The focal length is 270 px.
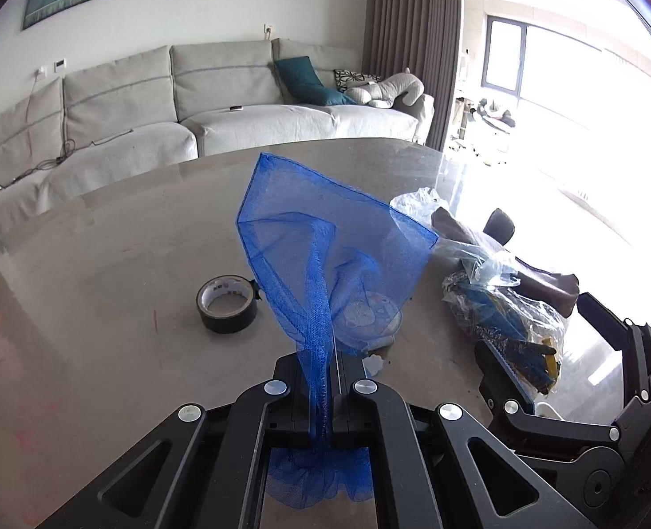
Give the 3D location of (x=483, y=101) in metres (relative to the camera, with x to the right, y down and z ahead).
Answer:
(1.944, -1.991, 2.485)

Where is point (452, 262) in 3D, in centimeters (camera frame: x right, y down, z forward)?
(14.5, -0.2, 29.0)

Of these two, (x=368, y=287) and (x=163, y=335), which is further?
(x=163, y=335)

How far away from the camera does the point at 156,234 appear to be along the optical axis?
0.963ft

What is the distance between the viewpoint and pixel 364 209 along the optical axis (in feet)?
0.49

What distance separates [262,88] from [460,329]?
73.30 inches

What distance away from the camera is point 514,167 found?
2733 mm

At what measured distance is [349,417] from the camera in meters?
0.07

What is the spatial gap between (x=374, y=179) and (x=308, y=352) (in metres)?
0.44

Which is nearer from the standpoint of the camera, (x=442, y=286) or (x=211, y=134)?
(x=442, y=286)

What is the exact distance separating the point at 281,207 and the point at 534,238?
1.494 feet

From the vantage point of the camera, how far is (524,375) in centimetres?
15.1

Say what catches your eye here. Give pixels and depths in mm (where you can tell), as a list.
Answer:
- grey table (93,283): 216 mm
- black tape roll (226,303): 218 mm
- blue mesh bag (328,239)

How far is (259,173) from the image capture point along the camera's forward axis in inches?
5.04

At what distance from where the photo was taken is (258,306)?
8.65 inches

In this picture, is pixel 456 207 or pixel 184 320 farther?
pixel 456 207

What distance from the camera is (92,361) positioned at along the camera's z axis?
0.15 m

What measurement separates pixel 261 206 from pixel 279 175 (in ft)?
0.07
